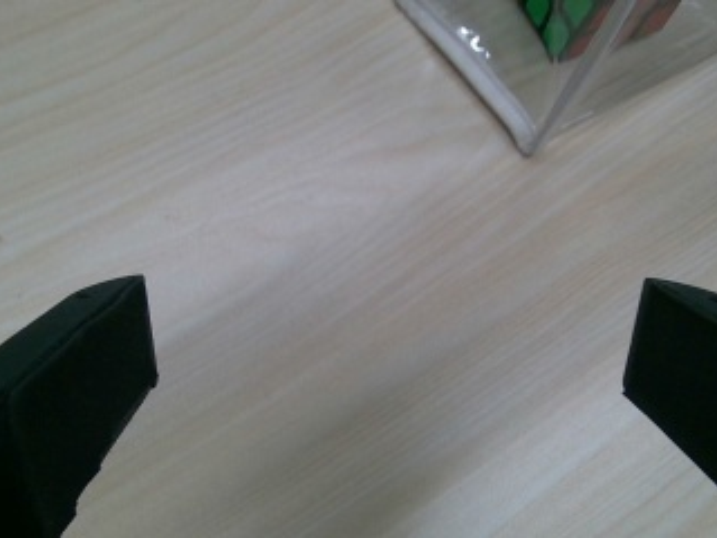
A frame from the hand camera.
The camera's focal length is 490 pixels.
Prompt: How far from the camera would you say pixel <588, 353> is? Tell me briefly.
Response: Pixel <588, 353> has a depth from the camera of 7.6 inches.

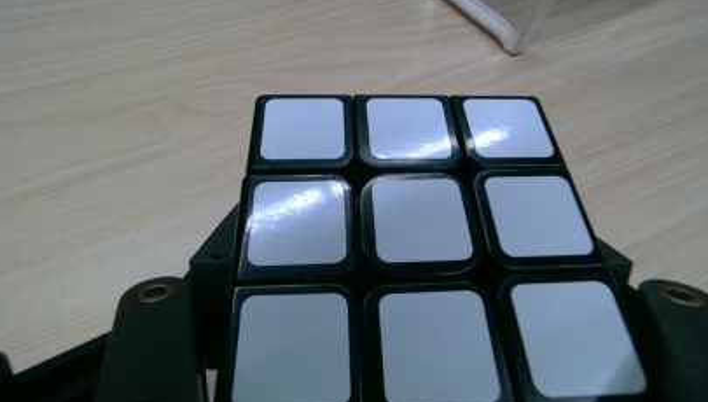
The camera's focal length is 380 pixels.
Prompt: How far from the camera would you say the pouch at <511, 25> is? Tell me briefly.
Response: The pouch at <511, 25> has a depth from the camera of 8.8 inches.

